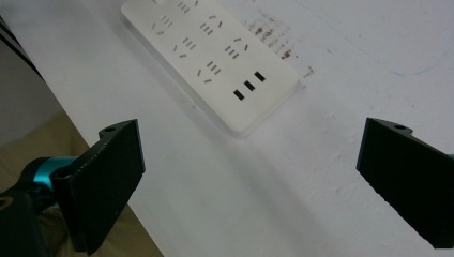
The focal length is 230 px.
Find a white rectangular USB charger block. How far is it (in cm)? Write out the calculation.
Position in the image: (240, 77)
Endpoints: (181, 75), (235, 20)
Size in the image = √((235 - 181)² + (75 - 20)²) = 77 px
Actual size ≈ 8.4 cm
Distance = focal length × actual size / size in the image = 230 × 8.4 / 77 = 25.1 cm
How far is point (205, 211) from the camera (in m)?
0.233
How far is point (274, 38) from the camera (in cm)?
27.2
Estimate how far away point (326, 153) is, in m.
0.232
